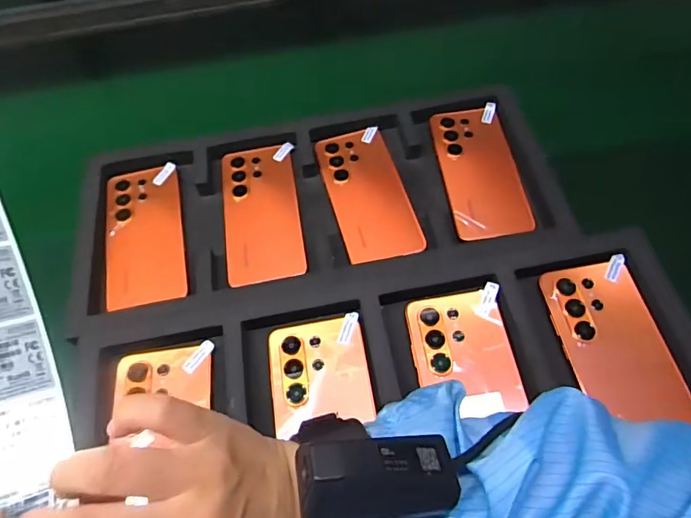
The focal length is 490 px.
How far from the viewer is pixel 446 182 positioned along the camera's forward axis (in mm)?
513

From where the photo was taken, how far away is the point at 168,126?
1.06 meters

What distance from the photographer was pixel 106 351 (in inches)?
16.08

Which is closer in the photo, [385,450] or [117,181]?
[385,450]

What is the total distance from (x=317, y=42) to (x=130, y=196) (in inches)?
25.09

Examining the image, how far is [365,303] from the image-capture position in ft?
1.34

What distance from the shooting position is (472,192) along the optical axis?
0.50 meters

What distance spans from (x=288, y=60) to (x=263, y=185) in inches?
24.18

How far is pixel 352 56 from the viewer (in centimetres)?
101.5

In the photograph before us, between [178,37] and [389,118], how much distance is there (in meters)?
0.66

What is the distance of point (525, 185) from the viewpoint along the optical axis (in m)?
0.50

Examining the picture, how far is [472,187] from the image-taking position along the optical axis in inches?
19.86

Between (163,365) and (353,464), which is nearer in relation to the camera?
(353,464)

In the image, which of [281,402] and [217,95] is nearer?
[281,402]

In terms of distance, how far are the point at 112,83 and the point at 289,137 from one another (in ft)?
2.04

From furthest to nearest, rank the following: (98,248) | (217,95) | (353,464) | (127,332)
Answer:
1. (217,95)
2. (98,248)
3. (127,332)
4. (353,464)

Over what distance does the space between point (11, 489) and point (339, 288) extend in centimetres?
26.4

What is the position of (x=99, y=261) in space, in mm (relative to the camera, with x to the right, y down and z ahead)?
(-243, 3, 488)

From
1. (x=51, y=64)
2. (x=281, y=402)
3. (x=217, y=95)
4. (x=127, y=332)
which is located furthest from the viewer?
(x=217, y=95)

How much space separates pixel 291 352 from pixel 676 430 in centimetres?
26.6

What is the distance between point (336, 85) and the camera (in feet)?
3.43

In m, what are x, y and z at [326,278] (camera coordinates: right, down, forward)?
(-0.017, 0.018, 0.450)

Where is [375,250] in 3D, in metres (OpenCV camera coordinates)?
(0.030, -0.008, 0.475)
